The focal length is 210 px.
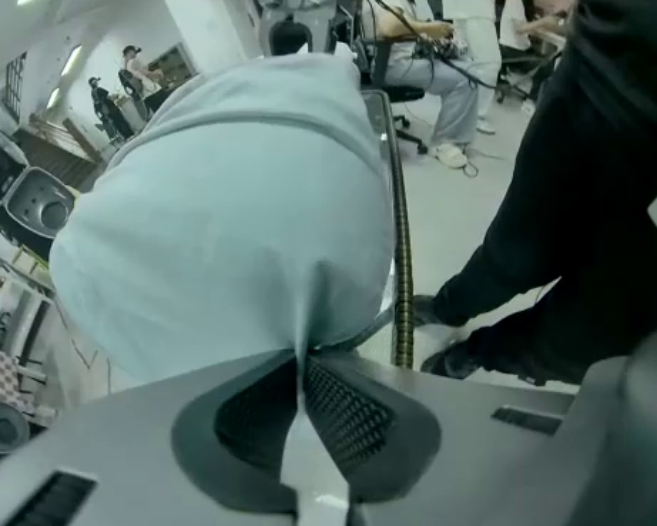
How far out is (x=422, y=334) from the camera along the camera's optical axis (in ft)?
2.57

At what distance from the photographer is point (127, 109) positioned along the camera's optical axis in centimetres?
255.2

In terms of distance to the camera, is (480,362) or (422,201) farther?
(422,201)

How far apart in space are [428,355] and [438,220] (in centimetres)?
64.4

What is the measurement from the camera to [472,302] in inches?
21.64

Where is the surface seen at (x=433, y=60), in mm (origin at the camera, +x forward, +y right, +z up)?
(775, 570, 999)

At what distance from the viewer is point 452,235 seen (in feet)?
3.17

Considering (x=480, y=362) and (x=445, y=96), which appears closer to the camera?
(x=480, y=362)

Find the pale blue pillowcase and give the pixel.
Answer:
[223,221]

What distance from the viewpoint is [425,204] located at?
1.09m

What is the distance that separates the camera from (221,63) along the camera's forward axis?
2.59 metres

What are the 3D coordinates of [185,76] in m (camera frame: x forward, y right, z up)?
(2.301, -2.279, 3.069)

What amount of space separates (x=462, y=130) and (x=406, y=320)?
1356mm

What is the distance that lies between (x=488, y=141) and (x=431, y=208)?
2.753 feet

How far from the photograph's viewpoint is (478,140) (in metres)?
1.24

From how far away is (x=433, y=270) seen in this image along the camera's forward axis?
0.91 m

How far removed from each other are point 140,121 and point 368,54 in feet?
16.04

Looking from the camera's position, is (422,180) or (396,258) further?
(422,180)
